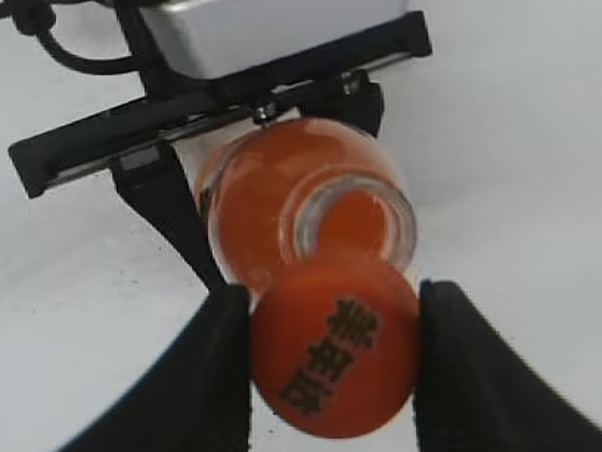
the camera and the orange cap at x=335, y=341 less than 0.047 m apart? -> No.
the camera and the spot at x=526, y=372 less than 0.2 m apart? -> Yes.
the camera and the spot at x=236, y=149 less than 0.093 m apart? -> No.
